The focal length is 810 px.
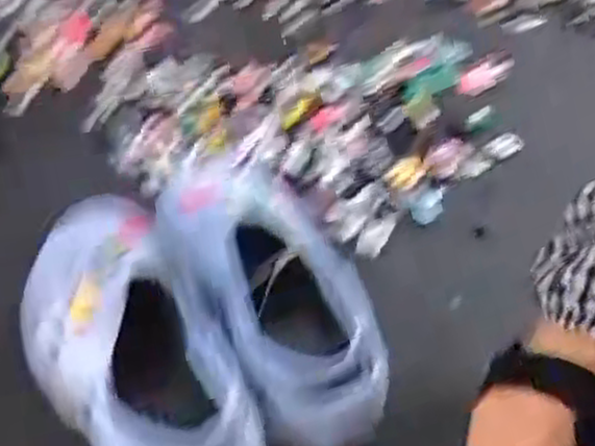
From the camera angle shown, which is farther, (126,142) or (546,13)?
(546,13)

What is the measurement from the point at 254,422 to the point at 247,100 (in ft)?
1.39

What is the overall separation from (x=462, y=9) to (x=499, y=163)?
271 mm

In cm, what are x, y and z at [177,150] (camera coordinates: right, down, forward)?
(-11.1, -6.6, 75.7)

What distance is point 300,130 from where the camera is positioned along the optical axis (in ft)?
2.58

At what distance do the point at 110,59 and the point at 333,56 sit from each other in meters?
0.23

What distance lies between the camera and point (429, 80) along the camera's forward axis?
2.822 feet

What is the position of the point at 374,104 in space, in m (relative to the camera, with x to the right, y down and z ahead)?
(0.076, -0.116, 0.821)

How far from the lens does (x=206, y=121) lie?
0.79m

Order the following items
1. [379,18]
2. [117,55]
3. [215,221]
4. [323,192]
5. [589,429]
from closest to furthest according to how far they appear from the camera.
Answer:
[589,429], [215,221], [323,192], [117,55], [379,18]

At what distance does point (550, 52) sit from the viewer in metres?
0.88

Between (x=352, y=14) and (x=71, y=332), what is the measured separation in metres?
0.56

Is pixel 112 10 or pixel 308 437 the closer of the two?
pixel 308 437

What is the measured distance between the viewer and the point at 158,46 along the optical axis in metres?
0.88

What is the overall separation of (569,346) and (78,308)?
30.5 cm

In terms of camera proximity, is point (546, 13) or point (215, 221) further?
point (546, 13)

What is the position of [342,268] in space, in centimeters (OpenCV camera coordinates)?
(3.1, 3.2, 56.7)

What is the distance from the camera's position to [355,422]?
53.6 cm

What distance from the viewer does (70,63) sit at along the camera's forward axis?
2.843 feet

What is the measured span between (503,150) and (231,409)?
0.43 meters

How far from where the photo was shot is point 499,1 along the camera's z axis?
98.2 centimetres

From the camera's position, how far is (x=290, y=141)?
0.77 m

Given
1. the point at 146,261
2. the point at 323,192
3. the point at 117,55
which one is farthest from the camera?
the point at 117,55
